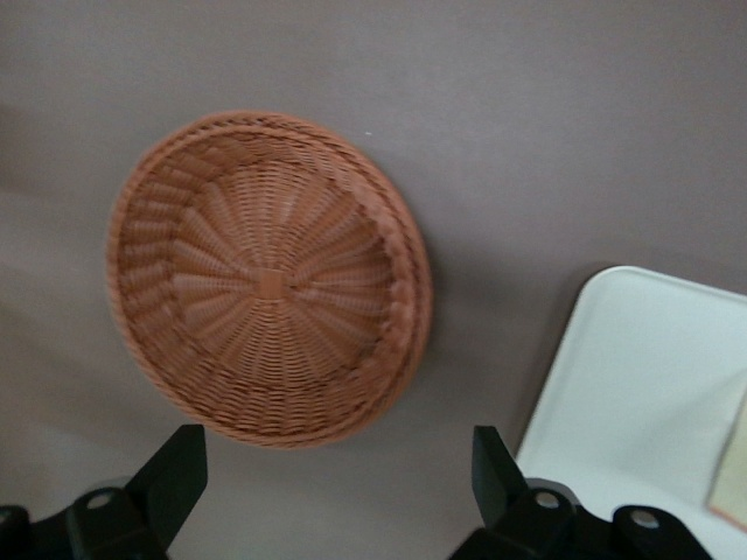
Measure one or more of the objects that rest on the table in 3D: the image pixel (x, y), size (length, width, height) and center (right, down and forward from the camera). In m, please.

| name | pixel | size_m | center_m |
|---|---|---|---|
| brown wicker basket | [265, 275] | [0.282, 0.280, 0.060] | [-0.092, 0.007, 0.405] |

